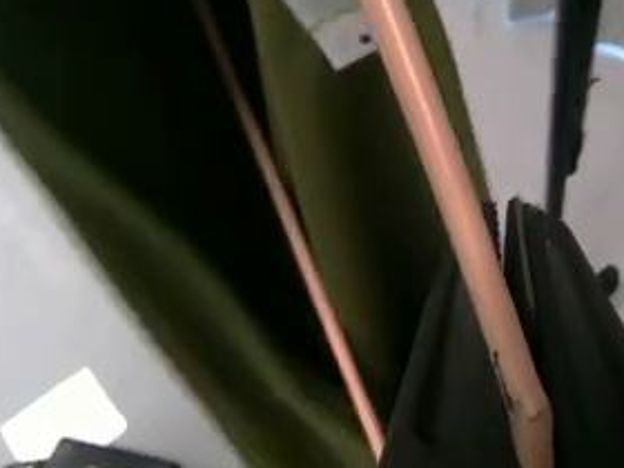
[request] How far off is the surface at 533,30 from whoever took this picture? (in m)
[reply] 1.647 m from the camera.
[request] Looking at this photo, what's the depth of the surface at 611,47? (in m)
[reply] 1.545 m or so.
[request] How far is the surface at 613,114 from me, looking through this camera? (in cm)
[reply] The surface at 613,114 sits about 145.5 cm away.
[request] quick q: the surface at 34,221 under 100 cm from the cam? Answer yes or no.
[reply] no
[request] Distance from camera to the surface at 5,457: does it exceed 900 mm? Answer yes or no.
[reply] yes
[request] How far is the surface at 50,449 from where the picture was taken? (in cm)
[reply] Roughly 124.1 cm.
